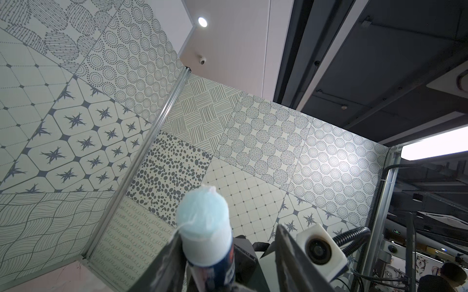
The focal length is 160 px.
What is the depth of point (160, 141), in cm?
84.3
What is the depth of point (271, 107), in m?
0.80
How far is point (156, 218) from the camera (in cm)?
74.6
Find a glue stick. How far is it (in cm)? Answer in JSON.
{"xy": [202, 215], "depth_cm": 6.8}
